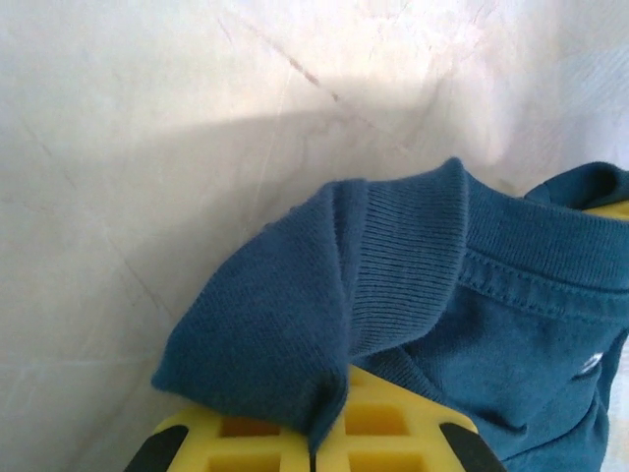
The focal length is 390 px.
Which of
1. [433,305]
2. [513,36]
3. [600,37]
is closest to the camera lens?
[433,305]

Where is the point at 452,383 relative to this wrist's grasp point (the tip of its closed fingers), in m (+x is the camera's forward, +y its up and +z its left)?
(0.015, -0.006, -0.040)

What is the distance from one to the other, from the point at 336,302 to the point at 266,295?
12 millimetres

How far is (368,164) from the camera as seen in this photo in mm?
110

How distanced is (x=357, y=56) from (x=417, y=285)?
0.064 metres

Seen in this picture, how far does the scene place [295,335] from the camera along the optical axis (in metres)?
0.063

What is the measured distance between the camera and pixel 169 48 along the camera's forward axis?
0.073 metres

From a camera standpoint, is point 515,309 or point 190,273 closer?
point 190,273

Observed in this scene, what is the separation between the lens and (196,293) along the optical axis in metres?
0.081

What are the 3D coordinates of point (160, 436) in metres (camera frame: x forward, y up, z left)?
(0.060, -0.031, 0.023)

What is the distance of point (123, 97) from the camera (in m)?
0.069

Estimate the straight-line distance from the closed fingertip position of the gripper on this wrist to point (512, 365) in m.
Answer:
0.058

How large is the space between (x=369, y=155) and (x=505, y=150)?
0.085 meters

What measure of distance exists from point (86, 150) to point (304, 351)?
5.0cm

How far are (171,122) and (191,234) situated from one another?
2.2 centimetres

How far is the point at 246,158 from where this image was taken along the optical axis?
0.280ft

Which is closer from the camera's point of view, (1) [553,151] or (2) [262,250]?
(2) [262,250]

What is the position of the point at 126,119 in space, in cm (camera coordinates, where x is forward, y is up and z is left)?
(6.9, 2.1, 3.3)

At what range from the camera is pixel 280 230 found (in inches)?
3.04

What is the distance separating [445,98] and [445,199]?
6.0cm

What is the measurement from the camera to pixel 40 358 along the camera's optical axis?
0.064 meters

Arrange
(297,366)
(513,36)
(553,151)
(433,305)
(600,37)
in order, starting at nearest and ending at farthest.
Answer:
(297,366)
(433,305)
(513,36)
(553,151)
(600,37)

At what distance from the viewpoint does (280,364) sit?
0.062 meters

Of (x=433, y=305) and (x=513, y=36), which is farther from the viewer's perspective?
(x=513, y=36)

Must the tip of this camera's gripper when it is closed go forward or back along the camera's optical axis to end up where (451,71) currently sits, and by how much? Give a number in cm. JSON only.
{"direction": "forward", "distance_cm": 4.0}

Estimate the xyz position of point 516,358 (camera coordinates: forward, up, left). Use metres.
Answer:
(0.106, -0.034, -0.058)

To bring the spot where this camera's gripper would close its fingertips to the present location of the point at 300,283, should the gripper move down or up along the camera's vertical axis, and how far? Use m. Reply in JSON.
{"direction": "up", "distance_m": 0.027}
